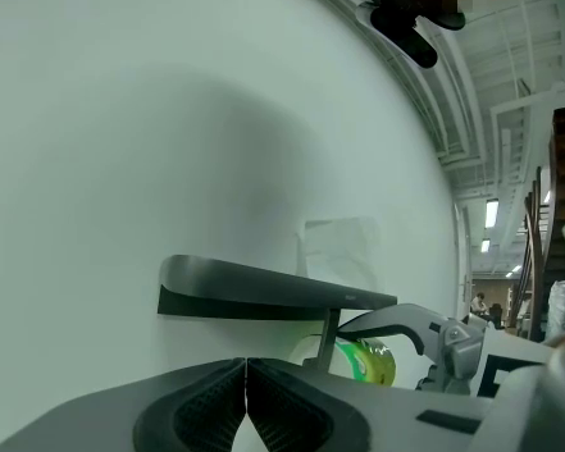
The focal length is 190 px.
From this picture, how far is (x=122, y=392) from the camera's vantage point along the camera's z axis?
40 mm

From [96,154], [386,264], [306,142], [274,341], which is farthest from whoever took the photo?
[386,264]

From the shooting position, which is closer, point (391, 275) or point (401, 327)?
point (401, 327)

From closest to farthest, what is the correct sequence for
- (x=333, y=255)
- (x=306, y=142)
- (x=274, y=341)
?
(x=274, y=341)
(x=333, y=255)
(x=306, y=142)

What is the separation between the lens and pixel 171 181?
0.561 feet

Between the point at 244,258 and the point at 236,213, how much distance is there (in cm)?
5.1

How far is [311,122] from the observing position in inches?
13.33

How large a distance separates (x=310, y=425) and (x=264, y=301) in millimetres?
68

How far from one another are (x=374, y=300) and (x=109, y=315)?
25.7 cm

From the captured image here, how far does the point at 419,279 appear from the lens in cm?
63.6

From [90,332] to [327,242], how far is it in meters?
0.285

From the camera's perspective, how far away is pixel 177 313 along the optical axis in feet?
0.491

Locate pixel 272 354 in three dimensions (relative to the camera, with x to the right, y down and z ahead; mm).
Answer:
(-8, 159, 209)

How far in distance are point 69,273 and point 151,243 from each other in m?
0.078

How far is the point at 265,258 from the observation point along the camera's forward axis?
226 mm

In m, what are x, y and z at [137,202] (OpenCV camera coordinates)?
(-0.129, -0.026, 0.148)

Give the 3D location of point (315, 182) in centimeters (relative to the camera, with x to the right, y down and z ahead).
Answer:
(5.2, -6.8, 31.0)

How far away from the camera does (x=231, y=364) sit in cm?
8.2

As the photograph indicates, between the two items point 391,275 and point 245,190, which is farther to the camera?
point 391,275

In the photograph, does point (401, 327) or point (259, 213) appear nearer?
point (401, 327)

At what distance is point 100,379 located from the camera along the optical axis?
0.089 metres

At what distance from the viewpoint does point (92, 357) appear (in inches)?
3.59

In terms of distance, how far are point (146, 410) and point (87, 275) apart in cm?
14.1
